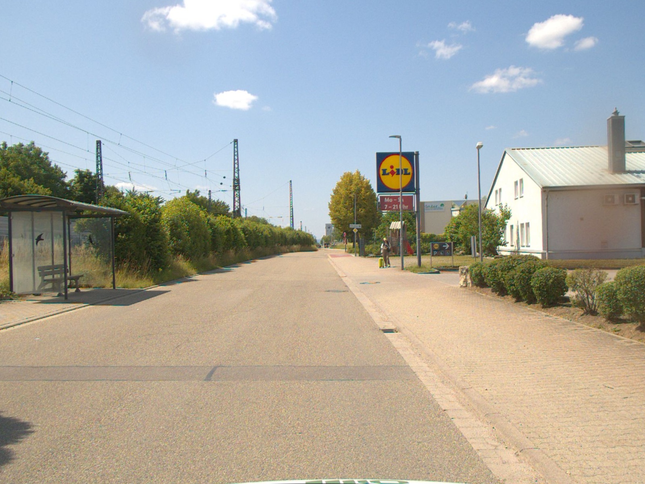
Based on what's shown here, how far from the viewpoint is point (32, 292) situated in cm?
1684

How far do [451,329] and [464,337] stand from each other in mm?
1133

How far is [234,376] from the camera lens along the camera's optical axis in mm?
7978

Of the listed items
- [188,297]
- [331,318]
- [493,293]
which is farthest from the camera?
[188,297]

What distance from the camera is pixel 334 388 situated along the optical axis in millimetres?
7243

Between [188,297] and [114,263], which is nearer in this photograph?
[188,297]

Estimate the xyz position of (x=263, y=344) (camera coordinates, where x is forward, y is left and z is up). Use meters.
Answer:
(10.44, 0.94, -1.56)

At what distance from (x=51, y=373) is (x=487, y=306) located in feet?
32.4

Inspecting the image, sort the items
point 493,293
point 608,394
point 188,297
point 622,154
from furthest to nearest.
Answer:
point 622,154, point 188,297, point 493,293, point 608,394

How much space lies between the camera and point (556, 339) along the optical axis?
394 inches

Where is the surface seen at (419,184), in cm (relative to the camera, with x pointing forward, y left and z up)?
(3328, -496, 278)

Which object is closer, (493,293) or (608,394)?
(608,394)

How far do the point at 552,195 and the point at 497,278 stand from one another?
2066 cm

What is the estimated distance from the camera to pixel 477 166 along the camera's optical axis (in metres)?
33.7

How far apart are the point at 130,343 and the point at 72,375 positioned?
2.65m

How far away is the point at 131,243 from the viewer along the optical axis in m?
23.5

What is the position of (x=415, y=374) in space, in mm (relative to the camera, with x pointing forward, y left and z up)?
(8052, -1150, -1561)

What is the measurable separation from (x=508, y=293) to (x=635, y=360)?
826 centimetres

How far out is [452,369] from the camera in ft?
26.7

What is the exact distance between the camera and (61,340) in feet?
35.7

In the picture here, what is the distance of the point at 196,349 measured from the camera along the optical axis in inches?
385

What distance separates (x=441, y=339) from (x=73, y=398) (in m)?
5.92
